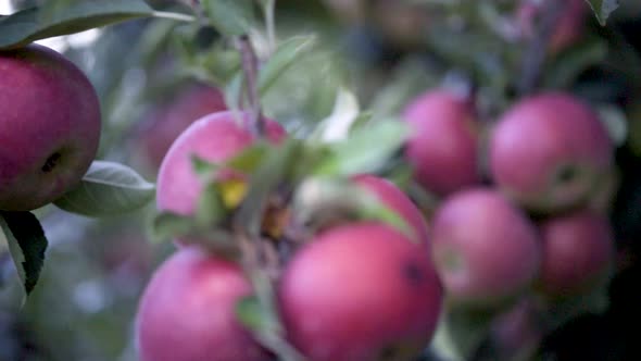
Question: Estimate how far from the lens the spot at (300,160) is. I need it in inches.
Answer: Depth: 25.0 in.

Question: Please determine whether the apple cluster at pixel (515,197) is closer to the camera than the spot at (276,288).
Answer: no

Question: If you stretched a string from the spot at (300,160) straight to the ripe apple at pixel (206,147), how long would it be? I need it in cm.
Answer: I'd say 6.5 cm.

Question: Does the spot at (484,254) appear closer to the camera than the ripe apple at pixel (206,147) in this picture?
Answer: no

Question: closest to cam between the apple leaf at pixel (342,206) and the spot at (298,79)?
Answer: The apple leaf at pixel (342,206) is the nearer one.

